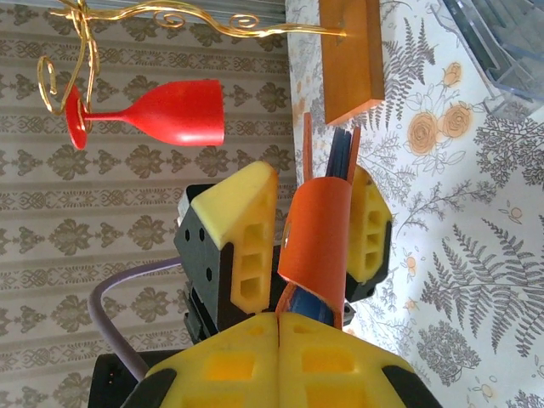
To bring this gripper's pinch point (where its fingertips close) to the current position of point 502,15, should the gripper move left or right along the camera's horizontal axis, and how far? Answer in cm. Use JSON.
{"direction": "right", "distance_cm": 10.7}

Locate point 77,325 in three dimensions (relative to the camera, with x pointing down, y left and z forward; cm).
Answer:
(22.7, 36.5, 61.0)

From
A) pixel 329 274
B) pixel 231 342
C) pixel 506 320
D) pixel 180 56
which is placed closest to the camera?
pixel 231 342

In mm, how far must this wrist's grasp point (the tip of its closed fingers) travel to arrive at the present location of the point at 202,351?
29

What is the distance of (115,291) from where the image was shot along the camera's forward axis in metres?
0.627

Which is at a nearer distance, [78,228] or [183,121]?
[183,121]

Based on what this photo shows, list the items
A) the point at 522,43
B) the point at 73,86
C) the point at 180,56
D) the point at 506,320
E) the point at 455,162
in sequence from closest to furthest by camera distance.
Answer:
the point at 522,43 → the point at 506,320 → the point at 455,162 → the point at 73,86 → the point at 180,56

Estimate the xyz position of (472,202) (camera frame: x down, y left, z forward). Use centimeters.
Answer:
(-0.1, -15.9, 26.5)

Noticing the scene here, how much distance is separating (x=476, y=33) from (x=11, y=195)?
2.374 ft

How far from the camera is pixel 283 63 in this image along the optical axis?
2.463ft

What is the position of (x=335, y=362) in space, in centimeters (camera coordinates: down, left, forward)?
(3.5, -1.3, 7.2)

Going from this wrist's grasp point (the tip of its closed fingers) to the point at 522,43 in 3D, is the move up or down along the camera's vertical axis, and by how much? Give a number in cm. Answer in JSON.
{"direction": "up", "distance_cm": 11.3}

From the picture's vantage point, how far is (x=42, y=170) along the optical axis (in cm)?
61.0

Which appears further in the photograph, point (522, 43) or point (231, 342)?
point (522, 43)

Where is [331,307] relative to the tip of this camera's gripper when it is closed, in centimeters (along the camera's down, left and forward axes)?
(-0.3, -1.7, 1.1)

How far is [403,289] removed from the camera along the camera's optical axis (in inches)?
13.96

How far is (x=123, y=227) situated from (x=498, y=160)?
613 mm

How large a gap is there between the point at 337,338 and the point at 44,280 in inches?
27.22

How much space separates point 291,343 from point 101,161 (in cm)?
66.8

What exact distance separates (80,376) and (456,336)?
640 mm

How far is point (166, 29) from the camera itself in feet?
2.246

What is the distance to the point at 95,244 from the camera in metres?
0.627

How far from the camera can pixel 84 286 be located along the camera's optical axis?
61.7 centimetres

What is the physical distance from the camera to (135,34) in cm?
66.8

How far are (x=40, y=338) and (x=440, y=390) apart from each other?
649 millimetres

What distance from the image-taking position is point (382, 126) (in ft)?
1.234
